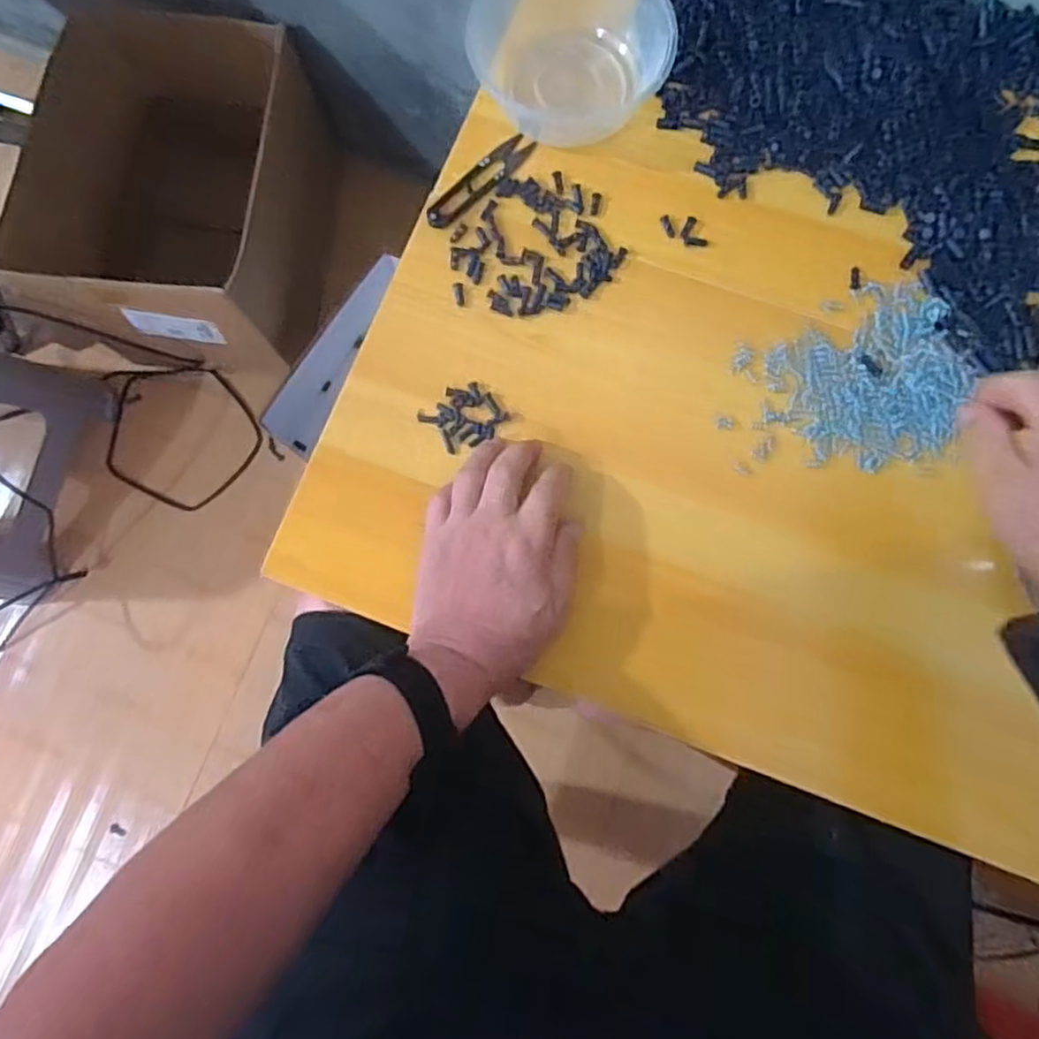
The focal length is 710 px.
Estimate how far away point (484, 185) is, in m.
0.519
